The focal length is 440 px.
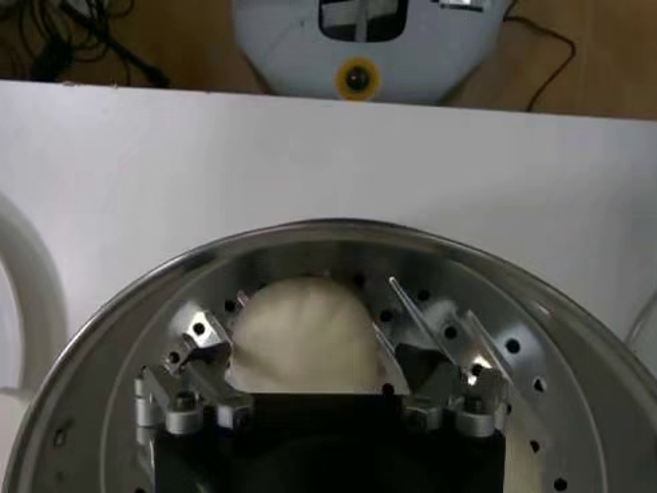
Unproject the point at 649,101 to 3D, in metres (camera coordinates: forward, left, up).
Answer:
(1.073, -0.741, 0.336)

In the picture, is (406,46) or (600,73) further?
(600,73)

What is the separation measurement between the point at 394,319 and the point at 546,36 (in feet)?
3.590

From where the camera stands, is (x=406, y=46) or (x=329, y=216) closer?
(x=329, y=216)

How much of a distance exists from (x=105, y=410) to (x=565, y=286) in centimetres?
36.3

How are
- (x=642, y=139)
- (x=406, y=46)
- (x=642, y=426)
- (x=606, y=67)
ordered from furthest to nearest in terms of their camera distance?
(x=606, y=67) → (x=406, y=46) → (x=642, y=139) → (x=642, y=426)

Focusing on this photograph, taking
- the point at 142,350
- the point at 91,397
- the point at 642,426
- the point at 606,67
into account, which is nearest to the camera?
the point at 642,426

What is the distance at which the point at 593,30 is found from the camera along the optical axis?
1.069 metres

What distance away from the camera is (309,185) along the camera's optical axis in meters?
0.388

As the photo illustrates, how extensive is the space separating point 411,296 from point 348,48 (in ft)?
2.472

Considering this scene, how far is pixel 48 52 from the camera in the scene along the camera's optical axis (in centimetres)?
115.0

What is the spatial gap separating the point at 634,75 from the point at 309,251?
117.0 cm

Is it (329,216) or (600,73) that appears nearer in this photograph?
(329,216)

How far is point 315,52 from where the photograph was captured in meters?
0.878

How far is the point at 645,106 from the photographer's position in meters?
1.073

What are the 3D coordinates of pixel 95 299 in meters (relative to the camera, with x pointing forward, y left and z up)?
(0.400, 0.222, -0.050)

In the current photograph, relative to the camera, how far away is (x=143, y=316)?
224 millimetres

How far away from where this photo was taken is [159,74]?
108.5 centimetres

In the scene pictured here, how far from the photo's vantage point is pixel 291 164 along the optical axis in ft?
1.273

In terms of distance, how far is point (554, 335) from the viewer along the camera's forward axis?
9.29 inches

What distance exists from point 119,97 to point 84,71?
0.952m

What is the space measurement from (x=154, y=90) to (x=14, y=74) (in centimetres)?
110.6

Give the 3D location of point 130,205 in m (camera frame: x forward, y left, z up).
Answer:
(0.394, 0.185, 0.038)
